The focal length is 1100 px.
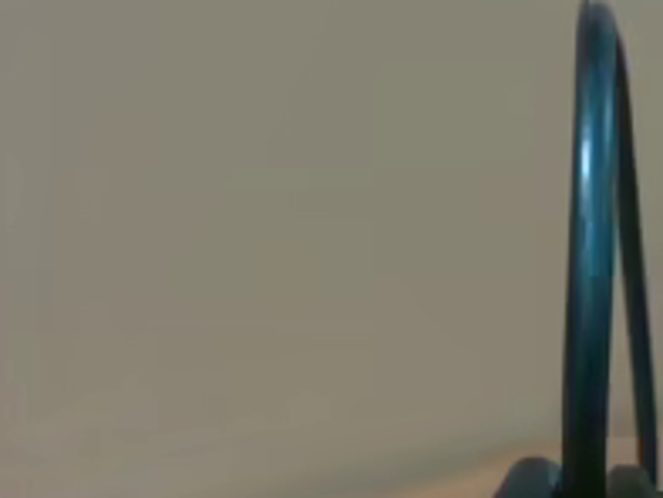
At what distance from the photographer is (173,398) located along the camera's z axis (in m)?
0.699

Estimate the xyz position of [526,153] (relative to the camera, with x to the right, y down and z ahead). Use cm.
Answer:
(12.3, -6.0, 68.3)

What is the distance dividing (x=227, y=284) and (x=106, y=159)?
0.104 metres

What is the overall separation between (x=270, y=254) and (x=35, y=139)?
14.4 cm

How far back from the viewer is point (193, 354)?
689 millimetres

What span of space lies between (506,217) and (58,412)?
0.929 feet

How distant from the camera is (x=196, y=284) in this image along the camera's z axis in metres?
0.669

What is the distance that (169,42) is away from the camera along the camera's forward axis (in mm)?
601

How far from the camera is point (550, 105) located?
0.671m

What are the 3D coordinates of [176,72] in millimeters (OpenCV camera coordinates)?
(-79, -95, 609)

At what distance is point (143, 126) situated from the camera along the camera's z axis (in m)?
0.618

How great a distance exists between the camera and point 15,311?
65.0 centimetres

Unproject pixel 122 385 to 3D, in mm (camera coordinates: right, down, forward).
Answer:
(-114, 76, 687)

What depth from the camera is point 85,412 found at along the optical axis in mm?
689

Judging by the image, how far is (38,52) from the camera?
588mm
